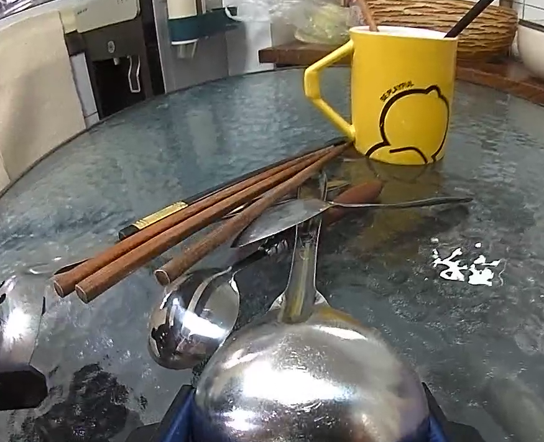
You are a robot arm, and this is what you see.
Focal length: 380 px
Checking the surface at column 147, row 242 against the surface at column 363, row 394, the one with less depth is the surface at column 363, row 394.
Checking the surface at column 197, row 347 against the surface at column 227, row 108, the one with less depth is the surface at column 197, row 347.
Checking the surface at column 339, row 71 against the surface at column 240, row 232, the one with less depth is the surface at column 240, row 232.
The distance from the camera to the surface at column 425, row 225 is two hundred nineteen millimetres.
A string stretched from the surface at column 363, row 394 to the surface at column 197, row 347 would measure eighty-six millimetres.
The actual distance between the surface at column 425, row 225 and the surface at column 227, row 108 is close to three hundred nineteen millimetres.
